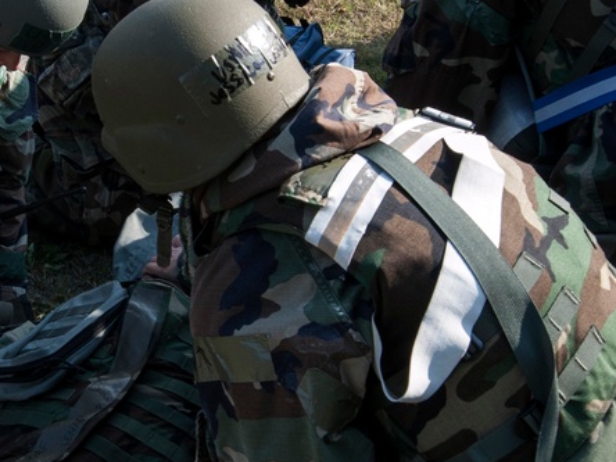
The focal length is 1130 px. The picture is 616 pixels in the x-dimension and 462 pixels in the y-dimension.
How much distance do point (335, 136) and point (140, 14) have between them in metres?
0.41

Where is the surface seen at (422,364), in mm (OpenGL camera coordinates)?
(190, -221, -1888)

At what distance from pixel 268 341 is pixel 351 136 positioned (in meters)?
0.38

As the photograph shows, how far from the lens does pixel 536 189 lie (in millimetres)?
2081

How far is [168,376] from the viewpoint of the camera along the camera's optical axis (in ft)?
9.65

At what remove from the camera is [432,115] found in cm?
216

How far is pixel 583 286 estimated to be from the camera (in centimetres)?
203

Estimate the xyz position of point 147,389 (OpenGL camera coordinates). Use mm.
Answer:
(-413, -407, -2902)

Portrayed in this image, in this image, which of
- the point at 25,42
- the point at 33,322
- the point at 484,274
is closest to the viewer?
the point at 484,274

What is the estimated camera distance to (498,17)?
9.81 feet

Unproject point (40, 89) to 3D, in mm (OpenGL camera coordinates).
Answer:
(-1023, 542, -4299)

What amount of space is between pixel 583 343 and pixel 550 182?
1.05m

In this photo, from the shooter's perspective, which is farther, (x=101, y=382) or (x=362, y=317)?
(x=101, y=382)

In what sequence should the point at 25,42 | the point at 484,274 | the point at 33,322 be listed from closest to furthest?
1. the point at 484,274
2. the point at 25,42
3. the point at 33,322

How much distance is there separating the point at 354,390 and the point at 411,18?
1538 mm

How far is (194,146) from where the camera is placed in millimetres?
1941

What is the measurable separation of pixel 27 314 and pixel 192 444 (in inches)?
46.6

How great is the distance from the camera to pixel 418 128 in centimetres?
205

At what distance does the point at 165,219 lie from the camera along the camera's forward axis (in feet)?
7.61

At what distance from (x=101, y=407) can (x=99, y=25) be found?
67.0 inches

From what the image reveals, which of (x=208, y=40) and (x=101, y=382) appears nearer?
(x=208, y=40)

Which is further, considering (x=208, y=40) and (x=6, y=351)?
(x=6, y=351)

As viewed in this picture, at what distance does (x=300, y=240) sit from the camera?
189cm
